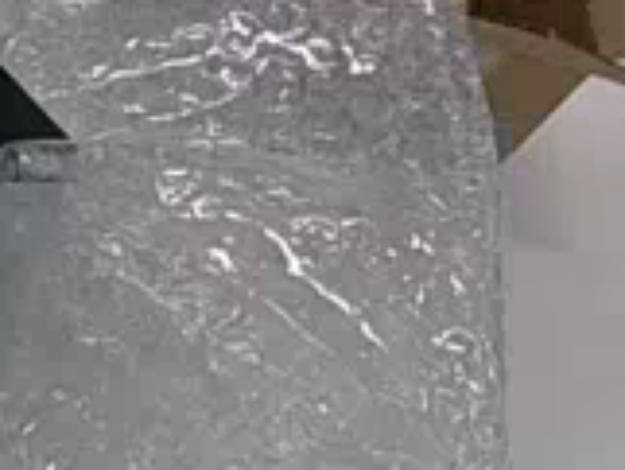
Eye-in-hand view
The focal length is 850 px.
(1) What's the depth of the spot at (553,192) in this frame?
(A) 94.4 inches (B) 9.7 inches (C) 44.2 inches (D) 20.7 inches
Solution: D
(2) Compare the depth of the spot at (553,227) and the spot at (603,452). Which is farther?
(A) the spot at (553,227) (B) the spot at (603,452)
Solution: A
(3) Length of the straight line joining the spot at (553,227) and the spot at (564,468)?
(A) 3.4 inches (B) 6.1 inches
Solution: B
(4) Is the spot at (595,409) less than 30 inches from the camera?
(A) Yes (B) No
Solution: A
